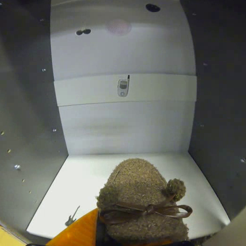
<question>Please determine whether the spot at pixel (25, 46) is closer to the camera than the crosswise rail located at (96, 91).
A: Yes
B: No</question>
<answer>A</answer>
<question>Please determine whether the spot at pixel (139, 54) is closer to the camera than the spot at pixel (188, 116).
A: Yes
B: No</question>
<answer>A</answer>
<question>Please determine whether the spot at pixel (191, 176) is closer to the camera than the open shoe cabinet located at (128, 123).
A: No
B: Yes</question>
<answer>B</answer>
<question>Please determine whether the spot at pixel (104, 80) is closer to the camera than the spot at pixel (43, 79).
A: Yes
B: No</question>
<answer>B</answer>
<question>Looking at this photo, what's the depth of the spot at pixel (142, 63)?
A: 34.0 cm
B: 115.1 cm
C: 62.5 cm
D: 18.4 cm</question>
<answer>A</answer>
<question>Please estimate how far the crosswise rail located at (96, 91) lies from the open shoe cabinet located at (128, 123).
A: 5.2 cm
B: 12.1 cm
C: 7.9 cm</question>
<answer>B</answer>
